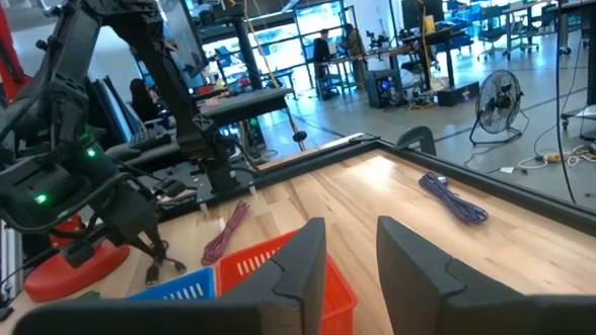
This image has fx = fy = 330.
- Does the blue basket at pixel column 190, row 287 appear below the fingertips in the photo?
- Yes.
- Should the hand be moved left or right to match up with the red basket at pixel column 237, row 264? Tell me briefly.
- Looks like left.
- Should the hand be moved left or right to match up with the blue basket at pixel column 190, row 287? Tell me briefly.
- Looks like left.
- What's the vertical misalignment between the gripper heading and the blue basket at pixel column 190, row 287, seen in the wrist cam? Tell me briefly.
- 182 mm down relative to the gripper axis.
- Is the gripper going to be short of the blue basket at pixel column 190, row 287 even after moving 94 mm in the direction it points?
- Yes
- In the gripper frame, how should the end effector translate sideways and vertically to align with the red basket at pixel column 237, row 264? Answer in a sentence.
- The gripper should go 107 mm left and 173 mm down.
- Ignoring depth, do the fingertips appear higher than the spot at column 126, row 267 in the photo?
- Yes.
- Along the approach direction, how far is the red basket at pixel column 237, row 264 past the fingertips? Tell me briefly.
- 219 mm.
